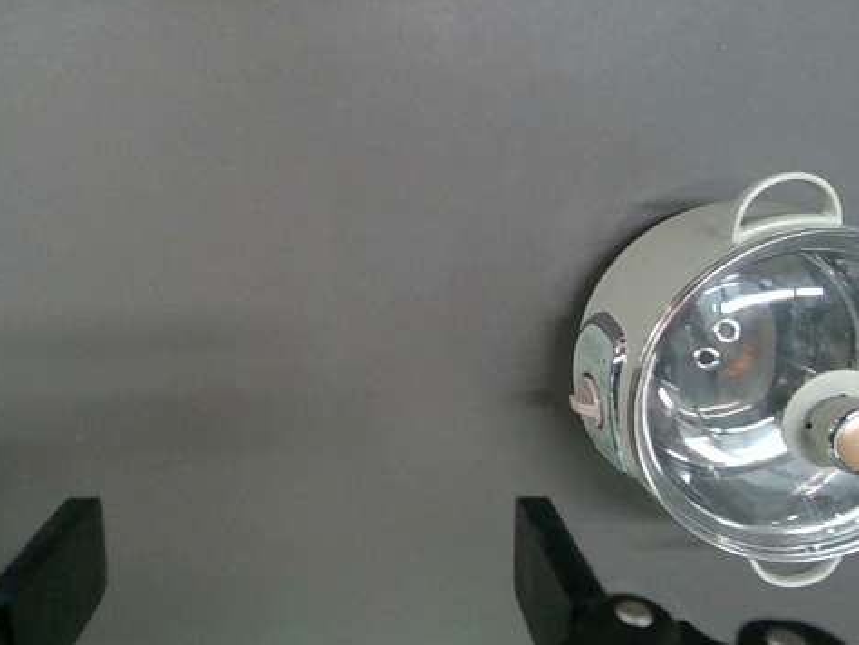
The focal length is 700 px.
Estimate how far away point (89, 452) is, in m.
0.631
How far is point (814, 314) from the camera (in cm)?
52.2
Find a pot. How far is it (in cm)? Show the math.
Location: (763, 394)
Opposite edges: (743, 192), (743, 557)
Apparent size = 557 - 192 = 365 px
Actual size: about 25.5 cm
Depth = focal length * actual size / apparent size = 700 * 25.5 / 365 = 48.9 cm
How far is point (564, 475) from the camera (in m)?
0.630
